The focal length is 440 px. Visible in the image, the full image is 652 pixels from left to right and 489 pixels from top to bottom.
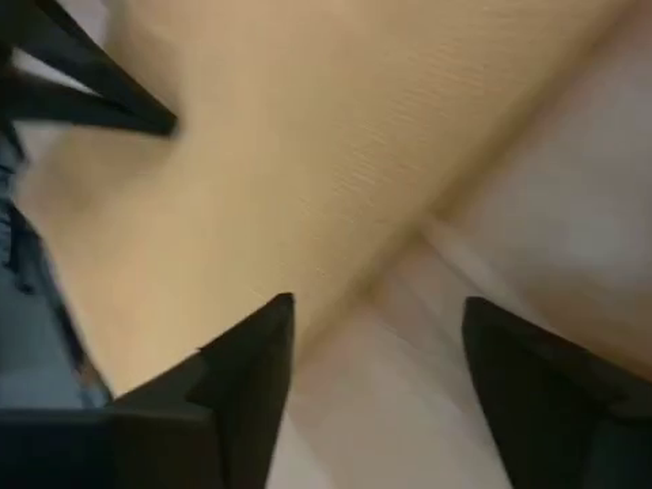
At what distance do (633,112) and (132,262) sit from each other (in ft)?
0.75

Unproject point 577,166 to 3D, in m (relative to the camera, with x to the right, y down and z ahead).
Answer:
(0.056, -0.017, 0.095)

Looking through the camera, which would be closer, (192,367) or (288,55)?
(192,367)

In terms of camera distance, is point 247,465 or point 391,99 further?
point 391,99

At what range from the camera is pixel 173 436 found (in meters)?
0.05

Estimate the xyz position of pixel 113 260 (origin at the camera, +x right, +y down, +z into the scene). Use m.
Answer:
(-0.120, 0.009, 0.256)

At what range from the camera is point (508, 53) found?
105 millimetres

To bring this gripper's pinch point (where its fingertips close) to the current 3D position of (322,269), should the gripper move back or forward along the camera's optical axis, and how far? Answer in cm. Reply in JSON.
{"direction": "forward", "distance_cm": 4.0}

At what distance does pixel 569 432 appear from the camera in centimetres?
6.3

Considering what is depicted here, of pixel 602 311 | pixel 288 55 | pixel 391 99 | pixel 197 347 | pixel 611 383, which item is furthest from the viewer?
pixel 197 347

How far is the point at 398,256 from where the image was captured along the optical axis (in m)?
0.13

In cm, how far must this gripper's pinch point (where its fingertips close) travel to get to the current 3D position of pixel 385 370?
2.9

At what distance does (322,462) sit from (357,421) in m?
0.02

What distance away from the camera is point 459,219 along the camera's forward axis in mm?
114

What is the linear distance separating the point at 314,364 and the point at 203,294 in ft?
0.23

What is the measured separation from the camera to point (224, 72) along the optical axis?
0.18 metres

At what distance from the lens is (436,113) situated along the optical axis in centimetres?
11.9

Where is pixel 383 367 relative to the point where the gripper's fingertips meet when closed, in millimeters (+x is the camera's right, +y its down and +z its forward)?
(1, 18, 23)

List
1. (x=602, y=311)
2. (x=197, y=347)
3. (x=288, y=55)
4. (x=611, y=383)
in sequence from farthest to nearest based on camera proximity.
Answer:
(x=197, y=347) > (x=288, y=55) > (x=602, y=311) > (x=611, y=383)

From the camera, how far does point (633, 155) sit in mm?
87

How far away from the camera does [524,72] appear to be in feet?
0.34

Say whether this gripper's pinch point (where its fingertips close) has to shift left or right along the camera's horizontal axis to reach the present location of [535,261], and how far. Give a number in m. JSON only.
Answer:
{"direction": "right", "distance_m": 0.033}

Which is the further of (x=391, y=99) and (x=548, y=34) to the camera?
(x=391, y=99)

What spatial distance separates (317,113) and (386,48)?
0.03 metres

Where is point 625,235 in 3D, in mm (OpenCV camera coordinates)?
(63, -2, 88)

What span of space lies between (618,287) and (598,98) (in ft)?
0.14
